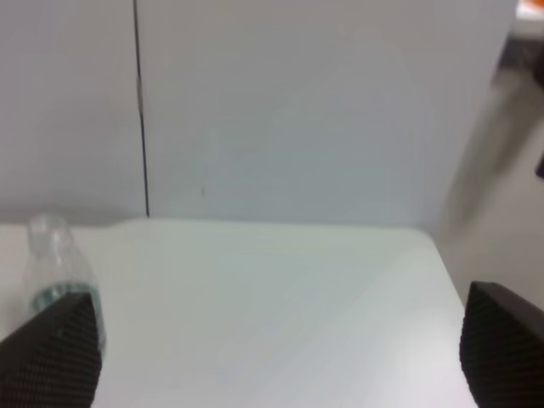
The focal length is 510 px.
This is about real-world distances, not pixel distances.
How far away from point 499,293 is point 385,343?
0.451m

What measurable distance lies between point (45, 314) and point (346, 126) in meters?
0.563

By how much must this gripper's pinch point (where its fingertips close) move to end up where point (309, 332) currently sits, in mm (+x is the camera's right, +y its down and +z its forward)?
(37, 102, 425)

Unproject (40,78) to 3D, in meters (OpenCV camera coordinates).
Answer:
(-0.257, -0.144, 0.578)

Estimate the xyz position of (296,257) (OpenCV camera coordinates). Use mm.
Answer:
(33, 63, 653)

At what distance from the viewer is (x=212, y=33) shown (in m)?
0.555

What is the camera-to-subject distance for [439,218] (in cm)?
73.2

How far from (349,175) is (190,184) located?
211mm

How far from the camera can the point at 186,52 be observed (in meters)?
0.567

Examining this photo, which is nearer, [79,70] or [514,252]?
[79,70]

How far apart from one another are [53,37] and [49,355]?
0.538 metres

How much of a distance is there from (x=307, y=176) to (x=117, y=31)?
287 mm

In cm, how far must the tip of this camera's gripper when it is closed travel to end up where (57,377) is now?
5.0

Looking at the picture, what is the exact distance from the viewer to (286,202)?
70.2 cm

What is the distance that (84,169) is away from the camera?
0.651m

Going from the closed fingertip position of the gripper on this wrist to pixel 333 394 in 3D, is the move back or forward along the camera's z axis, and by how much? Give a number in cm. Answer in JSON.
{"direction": "forward", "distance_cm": 36.3}

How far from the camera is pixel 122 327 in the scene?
530 mm

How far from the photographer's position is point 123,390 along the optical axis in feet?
1.538

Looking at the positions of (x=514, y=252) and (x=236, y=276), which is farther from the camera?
(x=514, y=252)

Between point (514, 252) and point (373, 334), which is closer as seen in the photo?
point (373, 334)

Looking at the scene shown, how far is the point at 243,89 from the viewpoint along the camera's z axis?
1.960 feet

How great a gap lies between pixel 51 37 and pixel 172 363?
0.364m

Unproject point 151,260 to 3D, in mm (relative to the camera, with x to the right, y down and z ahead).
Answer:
(-144, 64, 623)

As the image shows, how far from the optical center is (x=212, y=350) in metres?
0.514

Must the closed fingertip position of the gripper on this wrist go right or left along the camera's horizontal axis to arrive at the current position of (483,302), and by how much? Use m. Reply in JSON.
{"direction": "right", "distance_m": 0.043}
